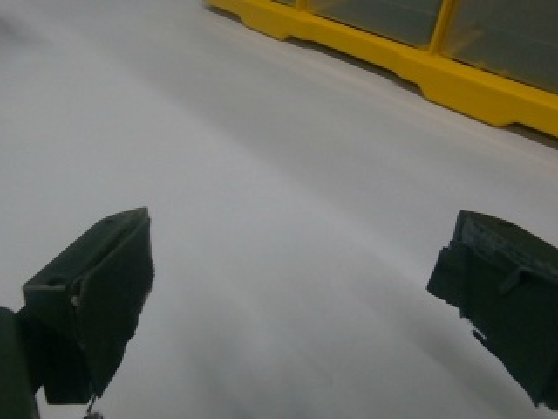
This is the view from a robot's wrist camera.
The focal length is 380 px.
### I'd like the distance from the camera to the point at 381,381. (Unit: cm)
13.4

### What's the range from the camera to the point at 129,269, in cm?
8.0

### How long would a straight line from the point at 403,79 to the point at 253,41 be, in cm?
13.6

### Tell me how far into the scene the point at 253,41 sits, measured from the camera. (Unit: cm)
33.6

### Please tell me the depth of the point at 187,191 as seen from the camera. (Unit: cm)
20.2

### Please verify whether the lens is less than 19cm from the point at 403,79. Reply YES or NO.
NO

